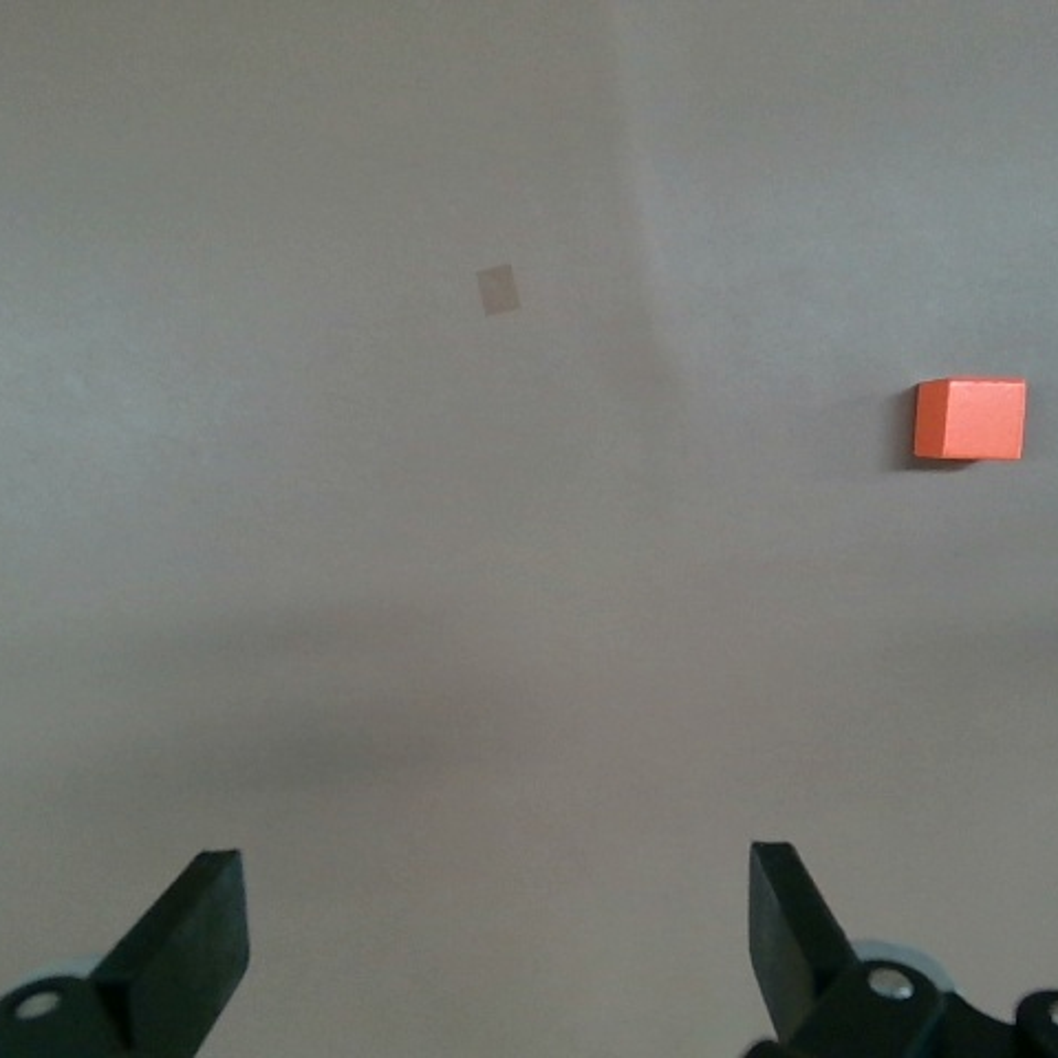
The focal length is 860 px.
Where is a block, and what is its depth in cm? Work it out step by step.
Location: (968, 417)
Edge pixels: (970, 378), (970, 459)
Span in pixels = 459 − 378 = 81 px
Actual span ≈ 5.0 cm
Depth = focal length × actual span ÷ span in pixels = 860 × 5.0 ÷ 81 = 53.1 cm
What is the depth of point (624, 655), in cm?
59.0
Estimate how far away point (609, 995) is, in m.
0.621
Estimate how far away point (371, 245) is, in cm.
56.0
